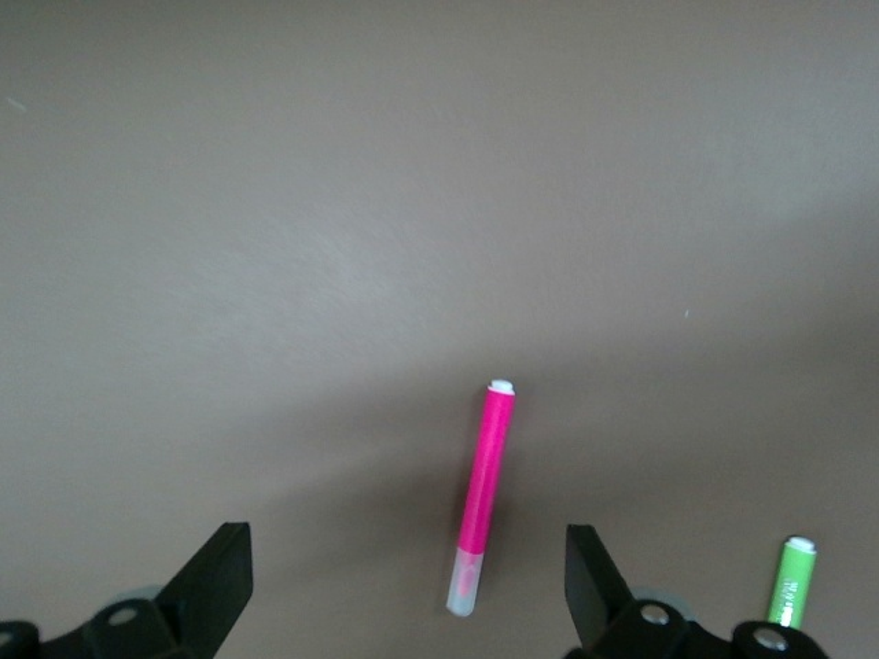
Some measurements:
Which of the pink marker near (484, 489) or the green marker near (787, 584) is nearest the gripper's fingertips?
pink marker

